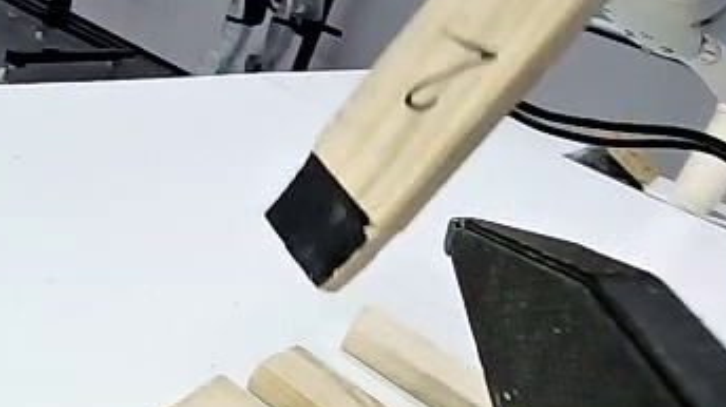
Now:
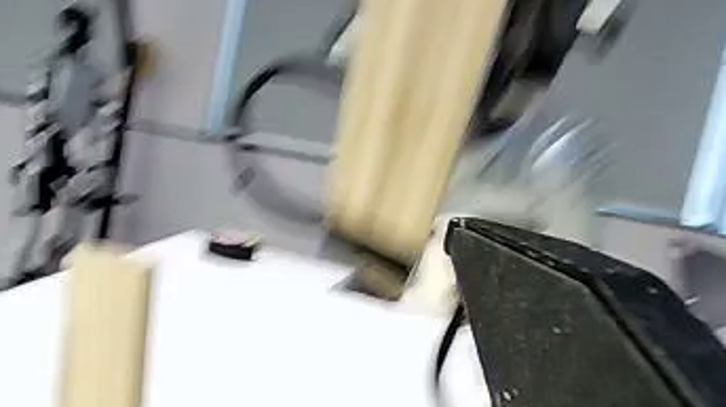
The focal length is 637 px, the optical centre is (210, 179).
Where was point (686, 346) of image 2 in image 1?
on the gripper
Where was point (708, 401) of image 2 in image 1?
on the gripper
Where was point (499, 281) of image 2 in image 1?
on the gripper
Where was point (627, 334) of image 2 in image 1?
on the gripper
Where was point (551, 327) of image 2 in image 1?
on the gripper
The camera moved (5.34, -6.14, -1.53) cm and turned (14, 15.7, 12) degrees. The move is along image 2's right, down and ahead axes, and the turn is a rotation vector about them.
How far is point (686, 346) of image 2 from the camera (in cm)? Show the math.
In image 1: it moves with the camera, so can't triangulate
Depth ~ 5.9 cm
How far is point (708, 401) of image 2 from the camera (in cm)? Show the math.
In image 1: it moves with the camera, so can't triangulate
Depth ~ 5.3 cm
